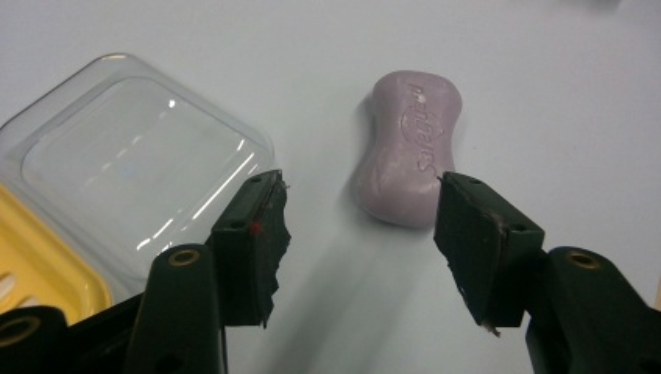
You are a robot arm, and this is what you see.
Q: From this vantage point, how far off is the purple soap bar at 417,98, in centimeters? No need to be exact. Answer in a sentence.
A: Looking through the camera, the purple soap bar at 417,98 is about 18 cm away.
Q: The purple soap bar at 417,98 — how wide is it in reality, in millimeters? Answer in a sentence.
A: The breadth of the purple soap bar at 417,98 is about 37 mm.
